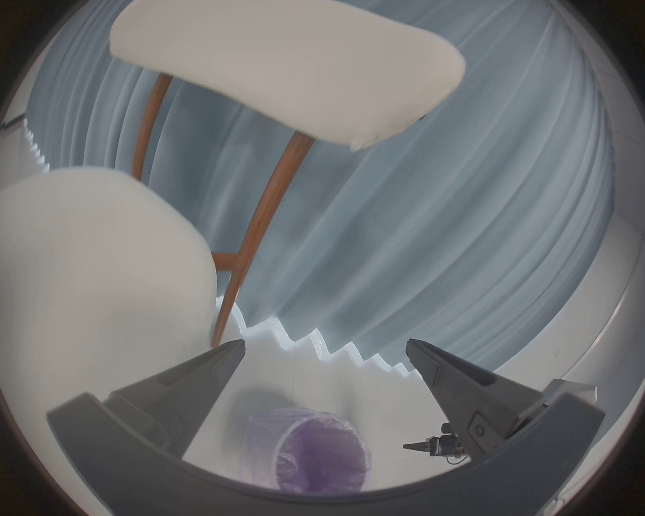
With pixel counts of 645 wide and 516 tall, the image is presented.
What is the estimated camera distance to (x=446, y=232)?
18.37 inches

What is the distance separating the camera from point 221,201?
0.36 m

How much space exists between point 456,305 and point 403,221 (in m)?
0.51

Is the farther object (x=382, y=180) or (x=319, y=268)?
(x=319, y=268)

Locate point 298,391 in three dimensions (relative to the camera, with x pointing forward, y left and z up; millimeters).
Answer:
(522, 83, -472)

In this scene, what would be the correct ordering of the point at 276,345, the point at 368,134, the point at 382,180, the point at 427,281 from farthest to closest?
the point at 276,345
the point at 427,281
the point at 382,180
the point at 368,134

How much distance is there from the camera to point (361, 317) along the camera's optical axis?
2.054 ft

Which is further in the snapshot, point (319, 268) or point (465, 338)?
point (465, 338)

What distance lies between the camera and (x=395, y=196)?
15.50 inches

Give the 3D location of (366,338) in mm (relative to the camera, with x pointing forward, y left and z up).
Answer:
(762, -211, -379)

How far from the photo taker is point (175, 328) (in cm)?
11.1

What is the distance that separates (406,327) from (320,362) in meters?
0.39

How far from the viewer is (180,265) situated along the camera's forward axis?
6.09 inches

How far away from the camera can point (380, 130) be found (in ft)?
0.33

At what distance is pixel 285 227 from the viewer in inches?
16.98

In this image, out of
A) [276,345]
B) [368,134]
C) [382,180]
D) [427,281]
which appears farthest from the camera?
[276,345]

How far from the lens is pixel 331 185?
0.35 metres

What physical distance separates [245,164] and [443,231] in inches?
22.38

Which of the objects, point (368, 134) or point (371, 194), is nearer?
point (368, 134)

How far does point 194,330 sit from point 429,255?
595 mm

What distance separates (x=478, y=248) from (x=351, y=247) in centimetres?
49.3

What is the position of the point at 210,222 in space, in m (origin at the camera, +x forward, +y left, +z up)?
(0.401, 0.289, 0.092)

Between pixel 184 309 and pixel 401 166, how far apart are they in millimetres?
489
